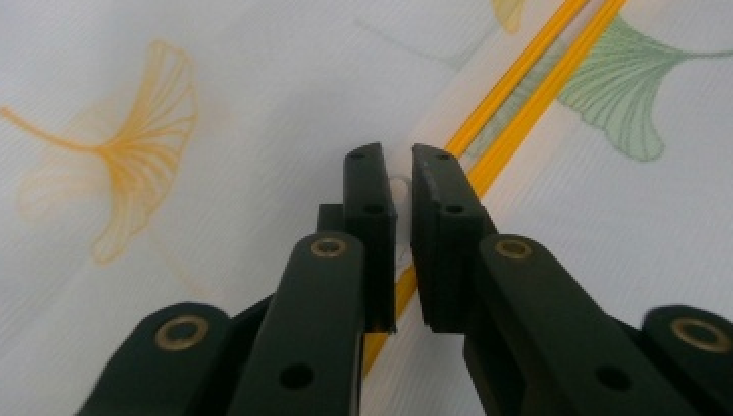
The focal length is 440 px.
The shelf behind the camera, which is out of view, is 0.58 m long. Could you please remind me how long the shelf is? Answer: 0.58 m
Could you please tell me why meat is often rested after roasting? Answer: Resting lets the juices settle back into the meat, so it stays moist when sliced.
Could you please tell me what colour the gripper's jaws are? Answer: Black
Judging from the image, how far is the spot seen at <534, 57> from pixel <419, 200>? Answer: 0.065 m
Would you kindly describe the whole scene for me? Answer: A black two-fingered gripper reaches in from the bottom of the view over a white surface printed with orange and green fan-shaped leaves. Two long yellow-orange strips run diagonally across the surface, passing behind the gripper's jaws.
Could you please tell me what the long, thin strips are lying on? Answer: A white, leaf-patterned surface
